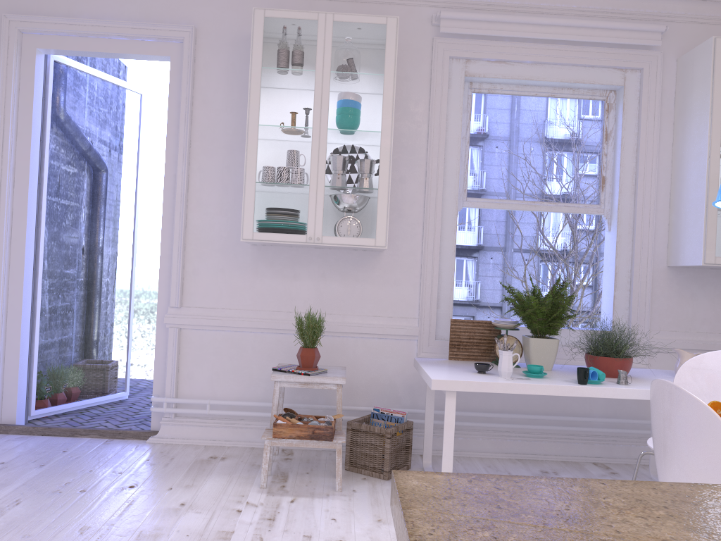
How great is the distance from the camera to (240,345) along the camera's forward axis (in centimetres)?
387

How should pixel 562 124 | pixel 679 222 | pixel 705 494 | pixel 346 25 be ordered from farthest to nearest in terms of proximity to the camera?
pixel 562 124, pixel 679 222, pixel 346 25, pixel 705 494

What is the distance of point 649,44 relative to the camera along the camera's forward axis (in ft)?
12.6

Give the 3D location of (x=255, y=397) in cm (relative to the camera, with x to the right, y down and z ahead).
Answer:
(-65, 79, 387)

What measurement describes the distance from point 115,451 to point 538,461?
2.51 m

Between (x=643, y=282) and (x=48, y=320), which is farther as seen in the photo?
(x=48, y=320)

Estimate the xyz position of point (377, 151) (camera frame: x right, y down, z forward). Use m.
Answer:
(0.09, -0.67, 3.50)

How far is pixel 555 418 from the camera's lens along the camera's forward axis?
12.6 ft

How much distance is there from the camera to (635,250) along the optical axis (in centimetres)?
393

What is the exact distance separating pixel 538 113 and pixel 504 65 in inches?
15.5

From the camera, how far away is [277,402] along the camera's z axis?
3.31 meters

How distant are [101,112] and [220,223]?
146 centimetres

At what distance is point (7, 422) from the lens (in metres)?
3.88

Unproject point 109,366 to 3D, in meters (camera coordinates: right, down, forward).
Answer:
(-1.88, 0.72, 4.69)

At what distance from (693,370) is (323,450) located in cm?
210

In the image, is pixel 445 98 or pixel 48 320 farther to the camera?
pixel 48 320

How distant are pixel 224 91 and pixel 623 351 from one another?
274cm

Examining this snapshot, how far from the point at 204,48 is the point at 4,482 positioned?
2656 mm

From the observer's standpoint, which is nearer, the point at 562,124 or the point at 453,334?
the point at 453,334

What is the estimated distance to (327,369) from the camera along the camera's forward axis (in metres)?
3.44

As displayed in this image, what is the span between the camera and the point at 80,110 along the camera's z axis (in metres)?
4.34

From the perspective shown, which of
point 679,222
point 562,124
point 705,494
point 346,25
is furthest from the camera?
point 562,124

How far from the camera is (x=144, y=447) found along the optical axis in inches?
145
